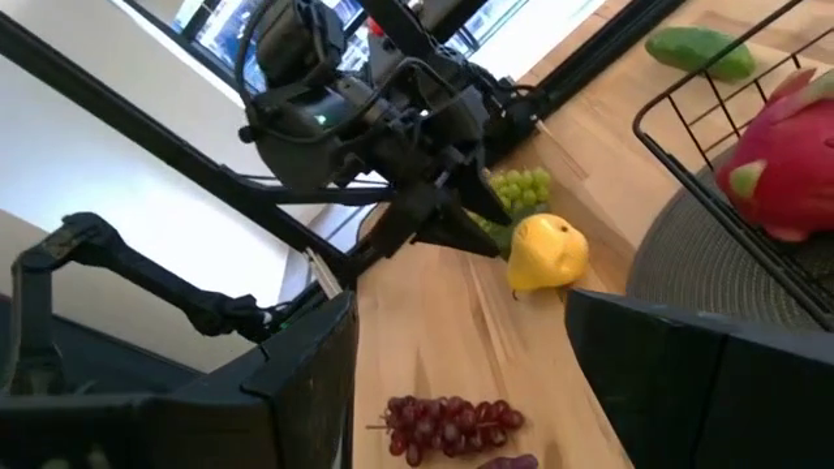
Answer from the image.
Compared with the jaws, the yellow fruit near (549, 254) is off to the right.
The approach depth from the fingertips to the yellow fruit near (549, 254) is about 29.0 cm.
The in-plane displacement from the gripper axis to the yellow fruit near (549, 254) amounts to 11.1 cm to the right and 10.9 cm down.
